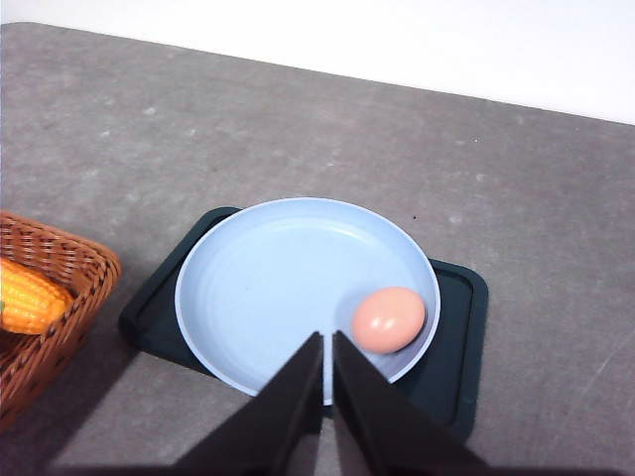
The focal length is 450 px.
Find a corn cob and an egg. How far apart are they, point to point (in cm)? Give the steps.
Corn cob: at (34, 301), depth ~ 30.4 cm
Egg: at (389, 317), depth ~ 31.1 cm
Gap in the image plane ~ 24.1 cm
Depth gap = 31.1 - 30.4 = 0.7 cm
Total distance = sqrt(gap in the image plane**2 + depth gap**2) = sqrt(24.1**2 + 0.7**2) = 24.1 cm
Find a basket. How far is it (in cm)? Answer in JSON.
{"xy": [82, 265], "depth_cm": 32.5}
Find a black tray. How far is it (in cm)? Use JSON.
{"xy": [442, 384], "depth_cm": 31.7}
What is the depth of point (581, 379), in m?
0.328
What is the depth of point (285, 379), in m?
0.093
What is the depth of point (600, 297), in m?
0.385
